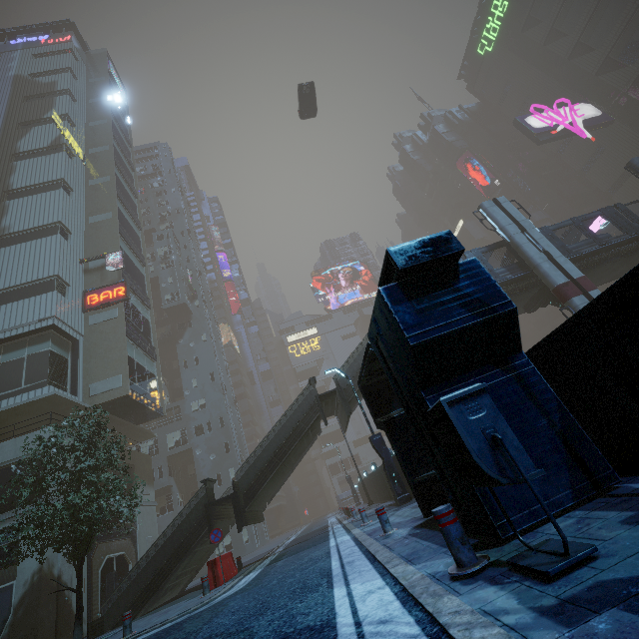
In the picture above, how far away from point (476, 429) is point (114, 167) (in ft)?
144

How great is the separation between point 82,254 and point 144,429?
53.9 ft

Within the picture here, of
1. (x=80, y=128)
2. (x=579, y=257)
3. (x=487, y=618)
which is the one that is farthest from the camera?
(x=80, y=128)

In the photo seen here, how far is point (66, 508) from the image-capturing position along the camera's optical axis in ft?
36.5

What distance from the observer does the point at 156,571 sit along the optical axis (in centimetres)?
1423

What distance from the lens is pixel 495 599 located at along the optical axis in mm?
2525

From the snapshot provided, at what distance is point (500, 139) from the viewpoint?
73.4 meters

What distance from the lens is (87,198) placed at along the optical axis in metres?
32.4

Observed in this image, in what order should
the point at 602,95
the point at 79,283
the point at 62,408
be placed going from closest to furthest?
1. the point at 62,408
2. the point at 79,283
3. the point at 602,95

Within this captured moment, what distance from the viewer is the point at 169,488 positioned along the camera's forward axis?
118 ft

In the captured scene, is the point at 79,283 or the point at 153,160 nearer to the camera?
the point at 79,283

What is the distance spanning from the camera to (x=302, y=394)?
59.5 feet

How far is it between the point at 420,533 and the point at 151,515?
27.0m

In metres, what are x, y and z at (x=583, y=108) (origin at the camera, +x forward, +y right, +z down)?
(51.25, 42.36, -33.87)

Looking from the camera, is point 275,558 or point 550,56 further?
point 550,56

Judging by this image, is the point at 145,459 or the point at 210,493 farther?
the point at 145,459

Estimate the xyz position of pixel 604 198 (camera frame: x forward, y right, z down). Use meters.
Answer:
(57.22, 51.05, -21.73)

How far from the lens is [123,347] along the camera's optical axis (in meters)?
23.8

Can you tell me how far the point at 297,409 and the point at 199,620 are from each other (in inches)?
427

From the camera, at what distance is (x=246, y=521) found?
48.7 feet

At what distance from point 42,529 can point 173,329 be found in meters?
35.1

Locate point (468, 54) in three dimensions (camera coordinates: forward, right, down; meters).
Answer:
(71.12, 33.23, -59.01)

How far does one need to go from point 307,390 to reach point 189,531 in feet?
28.3
